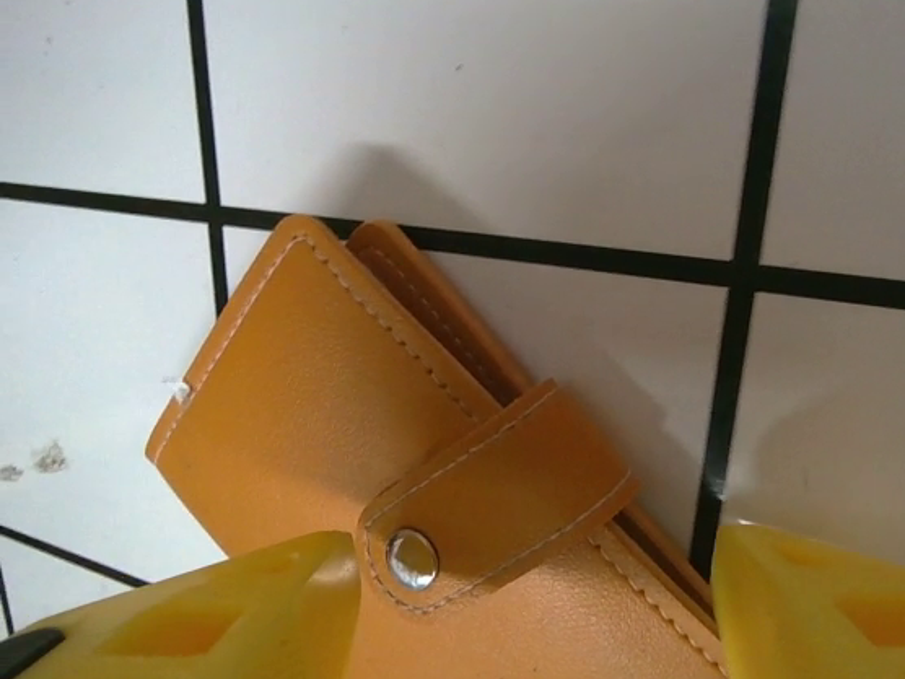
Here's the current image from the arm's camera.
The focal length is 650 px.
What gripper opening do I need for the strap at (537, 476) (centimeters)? 2.1 centimeters
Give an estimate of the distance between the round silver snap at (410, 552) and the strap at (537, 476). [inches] 1.0 inches
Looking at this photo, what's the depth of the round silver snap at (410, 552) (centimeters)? 10.0 centimeters
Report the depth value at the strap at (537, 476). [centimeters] 9.3 centimeters
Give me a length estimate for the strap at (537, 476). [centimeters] 4.4 centimeters
